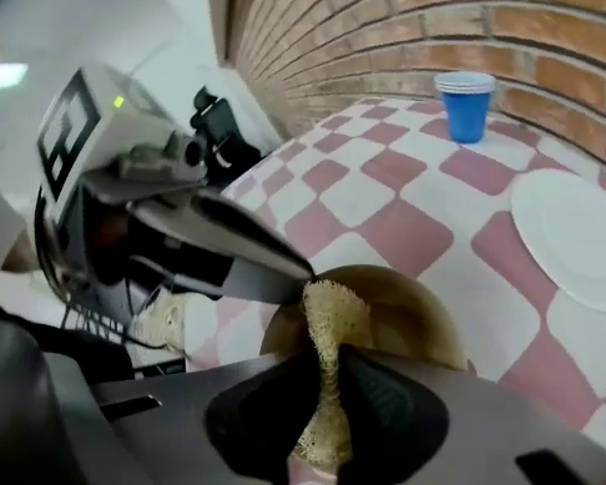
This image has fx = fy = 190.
Which of these two is further from the camera: the point at 278,228, the point at 231,374? Reply in plain English.
In this photo, of the point at 278,228 and the point at 231,374, the more distant one is the point at 278,228.
Estimate how far from the lens the point at 474,206 is. Reply in plain English.
Along the camera's viewing axis, the point at 474,206 is 14.1cm out.
Less than 200cm from the camera: is that where the point at 231,120 is?
Yes
